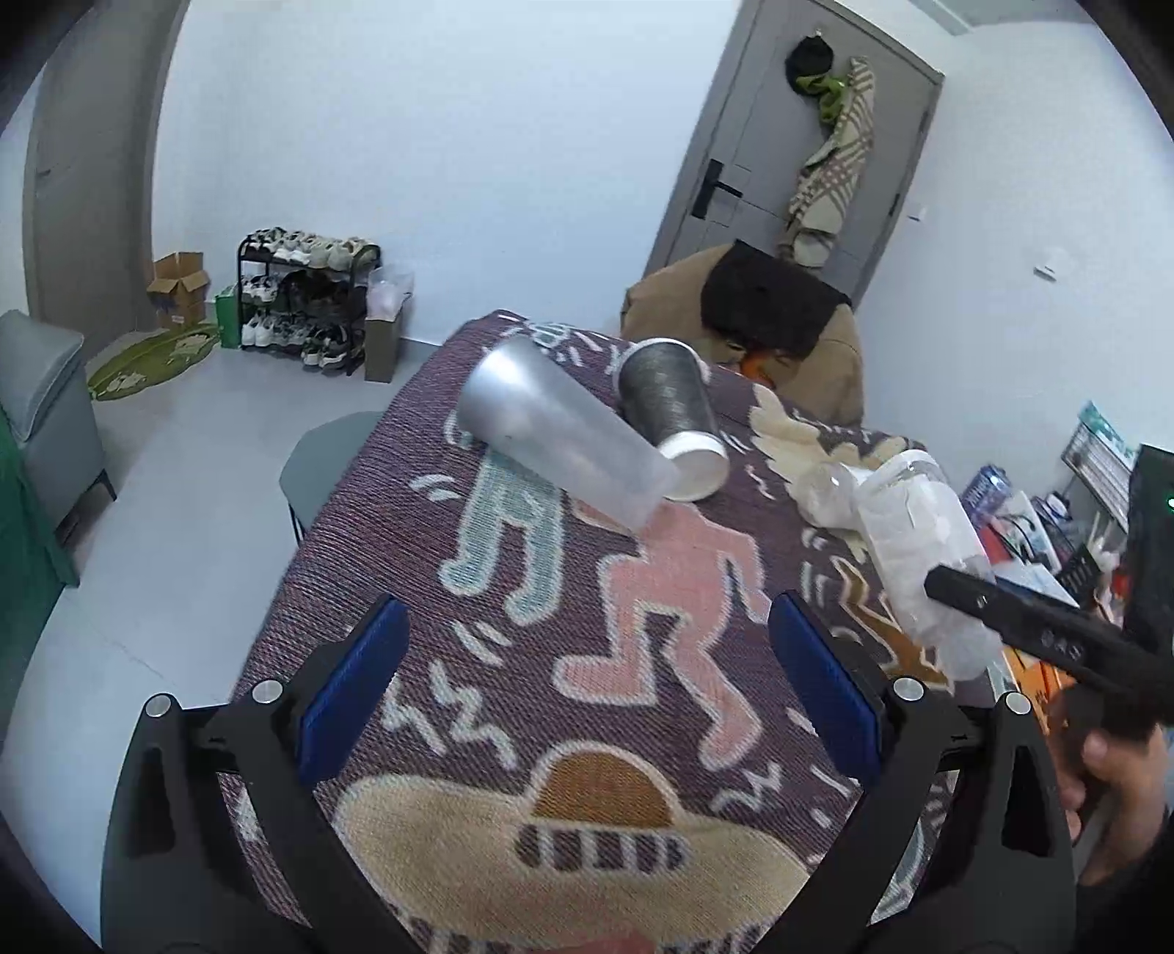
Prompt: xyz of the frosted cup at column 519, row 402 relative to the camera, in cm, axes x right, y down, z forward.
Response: (-4.5, -4.5, 29.6)

